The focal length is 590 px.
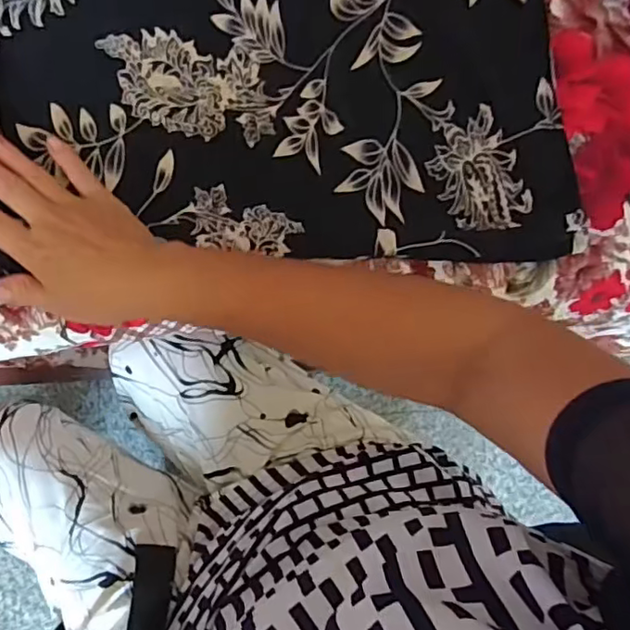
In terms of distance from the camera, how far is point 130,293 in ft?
1.150

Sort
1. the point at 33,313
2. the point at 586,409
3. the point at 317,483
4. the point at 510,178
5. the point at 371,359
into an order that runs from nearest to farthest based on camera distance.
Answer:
1. the point at 586,409
2. the point at 371,359
3. the point at 33,313
4. the point at 317,483
5. the point at 510,178

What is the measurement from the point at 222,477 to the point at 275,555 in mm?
110

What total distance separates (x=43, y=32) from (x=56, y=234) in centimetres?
16.3

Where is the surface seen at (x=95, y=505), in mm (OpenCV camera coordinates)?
(-176, 152, 439)

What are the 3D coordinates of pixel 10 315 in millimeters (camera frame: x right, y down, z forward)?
(-214, 1, 392)

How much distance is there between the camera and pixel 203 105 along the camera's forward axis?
44.1 centimetres

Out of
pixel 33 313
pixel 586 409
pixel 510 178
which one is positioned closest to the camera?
pixel 586 409

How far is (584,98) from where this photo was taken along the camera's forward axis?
0.521 metres

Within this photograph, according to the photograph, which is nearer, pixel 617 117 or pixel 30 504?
pixel 30 504

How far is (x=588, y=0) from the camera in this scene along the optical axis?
53.9 cm

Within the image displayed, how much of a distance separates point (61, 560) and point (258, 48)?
416mm

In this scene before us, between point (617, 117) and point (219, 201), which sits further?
point (617, 117)

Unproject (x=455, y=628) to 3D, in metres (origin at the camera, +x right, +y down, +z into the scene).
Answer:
(0.050, 0.116, 0.214)

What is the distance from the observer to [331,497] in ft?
1.419

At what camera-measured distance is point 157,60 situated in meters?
0.439

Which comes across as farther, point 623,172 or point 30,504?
point 623,172

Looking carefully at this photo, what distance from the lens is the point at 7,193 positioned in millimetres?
372

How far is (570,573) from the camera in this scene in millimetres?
258

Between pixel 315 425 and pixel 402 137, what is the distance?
0.235m

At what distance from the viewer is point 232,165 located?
17.20 inches

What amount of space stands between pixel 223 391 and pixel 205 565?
139 millimetres

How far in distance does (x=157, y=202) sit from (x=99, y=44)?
12.3 cm
